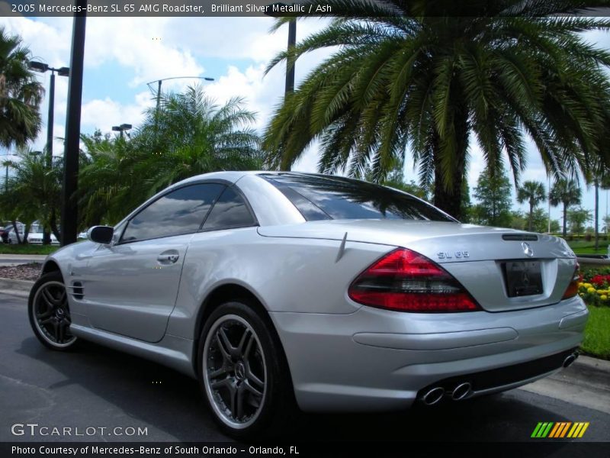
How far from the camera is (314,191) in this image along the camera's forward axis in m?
3.57

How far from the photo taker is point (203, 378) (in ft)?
10.7

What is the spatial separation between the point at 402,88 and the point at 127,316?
5.39 meters

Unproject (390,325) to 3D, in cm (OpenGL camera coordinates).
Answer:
(37, -42, -250)

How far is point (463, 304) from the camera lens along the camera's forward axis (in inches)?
103

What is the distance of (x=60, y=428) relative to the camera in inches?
129

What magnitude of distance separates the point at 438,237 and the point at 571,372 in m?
2.32

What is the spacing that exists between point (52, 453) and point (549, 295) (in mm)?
2709

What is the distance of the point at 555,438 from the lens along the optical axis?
3227 mm

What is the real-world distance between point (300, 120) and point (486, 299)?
678cm

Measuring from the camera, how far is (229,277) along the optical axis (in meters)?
3.10

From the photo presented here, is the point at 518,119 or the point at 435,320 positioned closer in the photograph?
the point at 435,320

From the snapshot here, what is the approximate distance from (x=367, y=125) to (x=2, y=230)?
36130 mm

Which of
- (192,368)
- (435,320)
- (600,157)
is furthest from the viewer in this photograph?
(600,157)

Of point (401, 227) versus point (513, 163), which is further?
point (513, 163)

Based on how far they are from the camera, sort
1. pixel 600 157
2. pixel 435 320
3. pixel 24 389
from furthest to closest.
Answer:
pixel 600 157
pixel 24 389
pixel 435 320

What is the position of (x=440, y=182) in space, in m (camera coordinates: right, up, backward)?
(2.11, 0.72, -8.95)

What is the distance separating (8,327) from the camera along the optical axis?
249 inches

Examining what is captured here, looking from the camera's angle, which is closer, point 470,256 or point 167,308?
point 470,256

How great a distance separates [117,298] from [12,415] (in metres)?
0.98

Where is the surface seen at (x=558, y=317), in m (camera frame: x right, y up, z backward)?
(1.30, -0.45, -2.96)

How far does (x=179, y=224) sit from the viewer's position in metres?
3.92

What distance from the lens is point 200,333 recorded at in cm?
333
